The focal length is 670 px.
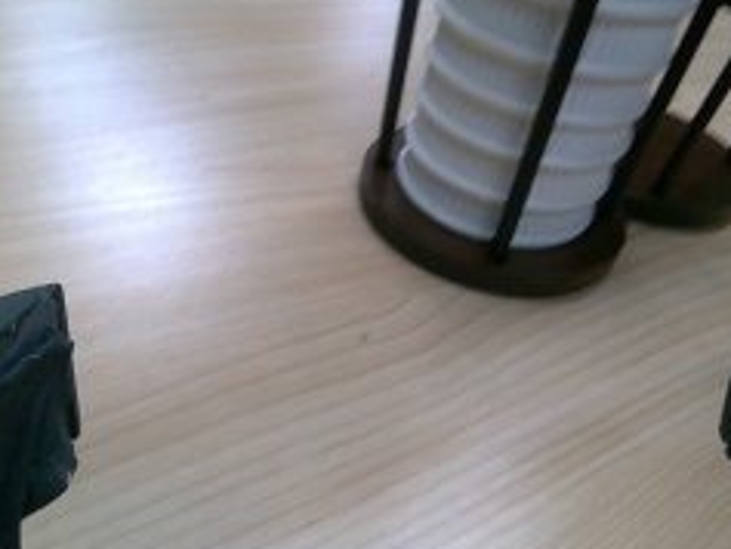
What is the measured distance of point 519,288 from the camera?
23.9cm

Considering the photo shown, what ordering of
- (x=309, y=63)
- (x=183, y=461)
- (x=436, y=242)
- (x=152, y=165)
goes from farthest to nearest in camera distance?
(x=309, y=63), (x=152, y=165), (x=436, y=242), (x=183, y=461)

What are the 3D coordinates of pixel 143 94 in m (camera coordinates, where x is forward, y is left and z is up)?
(0.307, 0.103, 0.083)

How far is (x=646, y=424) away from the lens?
0.207m

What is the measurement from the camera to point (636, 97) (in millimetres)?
218

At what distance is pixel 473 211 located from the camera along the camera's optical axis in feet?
0.784

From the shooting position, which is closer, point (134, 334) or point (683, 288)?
point (134, 334)

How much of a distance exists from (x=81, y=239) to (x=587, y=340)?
0.577 feet

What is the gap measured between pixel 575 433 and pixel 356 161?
151 mm

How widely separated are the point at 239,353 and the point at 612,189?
0.527 ft

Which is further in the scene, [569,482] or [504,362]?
[504,362]

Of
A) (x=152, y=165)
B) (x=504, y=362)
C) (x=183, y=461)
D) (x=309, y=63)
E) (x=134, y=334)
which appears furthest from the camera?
(x=309, y=63)

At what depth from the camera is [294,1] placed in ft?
1.417

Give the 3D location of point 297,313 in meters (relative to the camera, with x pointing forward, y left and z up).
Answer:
(0.216, 0.022, -0.013)

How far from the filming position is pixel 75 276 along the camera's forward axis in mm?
210

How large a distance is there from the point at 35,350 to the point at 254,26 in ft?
1.145

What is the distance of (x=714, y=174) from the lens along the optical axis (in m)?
0.320

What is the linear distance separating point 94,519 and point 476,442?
103mm

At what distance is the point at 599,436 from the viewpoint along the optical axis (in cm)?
19.9

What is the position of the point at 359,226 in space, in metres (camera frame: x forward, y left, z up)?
(0.258, 0.003, 0.018)

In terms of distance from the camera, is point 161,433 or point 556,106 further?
point 556,106

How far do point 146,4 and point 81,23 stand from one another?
0.048 metres

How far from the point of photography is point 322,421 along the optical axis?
185mm
